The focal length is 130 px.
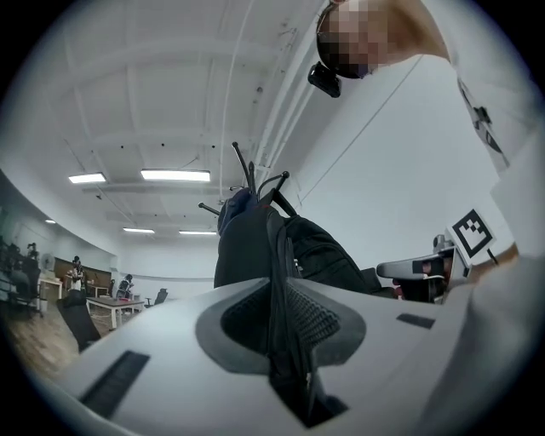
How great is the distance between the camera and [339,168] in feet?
3.725

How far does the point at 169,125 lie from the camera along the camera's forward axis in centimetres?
161.2

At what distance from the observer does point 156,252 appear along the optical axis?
3915mm

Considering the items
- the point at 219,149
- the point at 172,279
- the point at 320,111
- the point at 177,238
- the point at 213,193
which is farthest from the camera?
the point at 177,238

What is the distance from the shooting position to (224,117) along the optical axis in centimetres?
127.2

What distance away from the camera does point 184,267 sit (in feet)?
13.649

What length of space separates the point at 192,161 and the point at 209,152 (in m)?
0.461

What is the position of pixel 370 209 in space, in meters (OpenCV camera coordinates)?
(0.738, -0.055, 0.860)

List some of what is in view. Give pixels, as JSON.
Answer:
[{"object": "black side strap", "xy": [277, 256]}]

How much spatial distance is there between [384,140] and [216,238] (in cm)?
553.2

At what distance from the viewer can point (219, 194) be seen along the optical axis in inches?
125.90

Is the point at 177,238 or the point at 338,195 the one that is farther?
the point at 177,238

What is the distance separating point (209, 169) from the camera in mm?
2588

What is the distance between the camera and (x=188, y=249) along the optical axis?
14.633ft

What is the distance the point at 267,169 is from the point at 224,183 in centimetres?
166.8

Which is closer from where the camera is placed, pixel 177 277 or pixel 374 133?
pixel 374 133

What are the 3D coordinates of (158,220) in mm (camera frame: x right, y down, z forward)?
(-3960, 105, 3544)

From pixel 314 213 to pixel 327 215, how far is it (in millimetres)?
212
